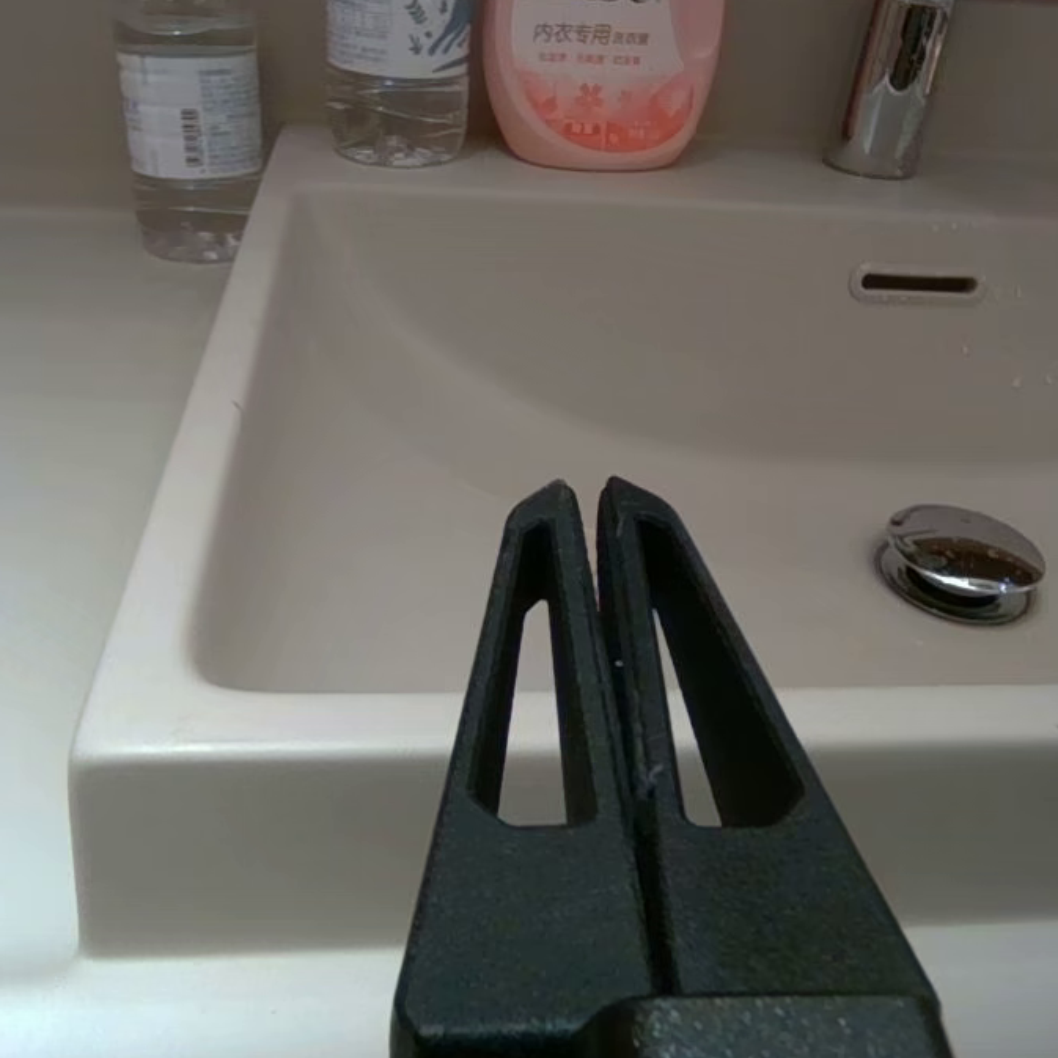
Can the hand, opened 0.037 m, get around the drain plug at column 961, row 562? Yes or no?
no
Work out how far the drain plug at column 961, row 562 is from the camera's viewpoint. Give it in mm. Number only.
422
